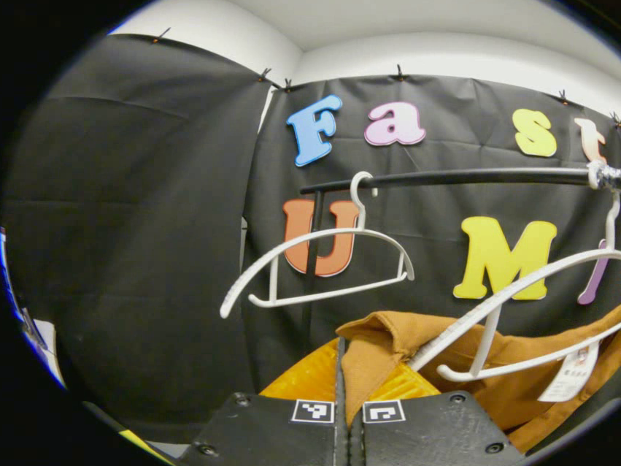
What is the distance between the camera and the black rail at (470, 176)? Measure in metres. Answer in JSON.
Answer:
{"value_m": 0.184}
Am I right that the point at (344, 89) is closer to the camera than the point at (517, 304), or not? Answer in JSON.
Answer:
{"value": false}
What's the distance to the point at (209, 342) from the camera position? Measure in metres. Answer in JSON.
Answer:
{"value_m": 0.730}
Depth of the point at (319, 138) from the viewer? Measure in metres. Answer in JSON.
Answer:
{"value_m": 0.826}
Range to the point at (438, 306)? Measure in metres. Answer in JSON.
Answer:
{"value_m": 0.612}
